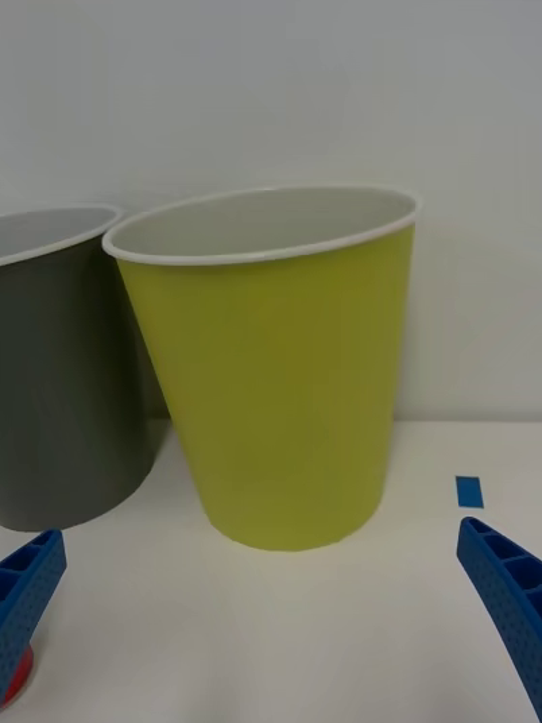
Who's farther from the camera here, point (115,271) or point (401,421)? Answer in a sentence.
The more distant is point (401,421).
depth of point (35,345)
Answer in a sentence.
I'd estimate 13.9 inches.
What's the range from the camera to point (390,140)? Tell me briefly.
Approximately 16.3 inches.
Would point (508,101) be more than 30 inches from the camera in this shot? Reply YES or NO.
NO
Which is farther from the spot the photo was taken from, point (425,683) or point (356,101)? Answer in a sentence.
My answer is point (356,101).
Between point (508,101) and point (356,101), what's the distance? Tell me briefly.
About 4.3 inches.
